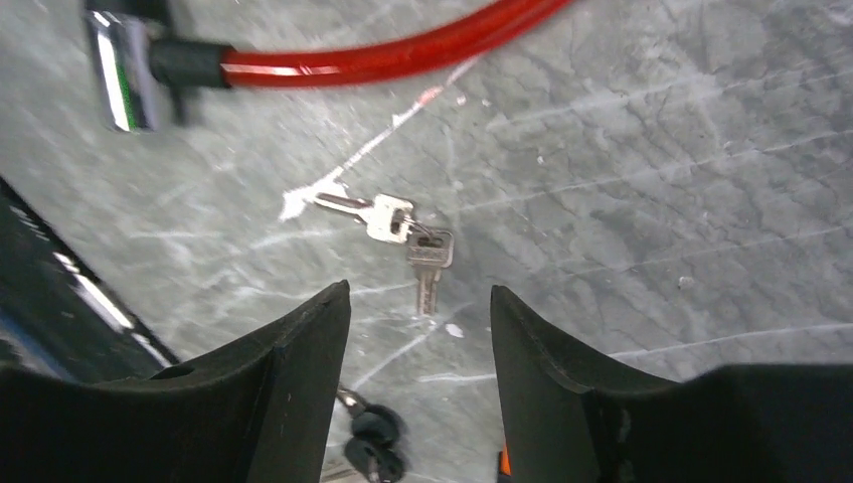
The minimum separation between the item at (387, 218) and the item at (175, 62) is 0.051 meters.
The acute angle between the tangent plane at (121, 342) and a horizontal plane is 1°.
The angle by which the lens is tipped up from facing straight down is 23°.
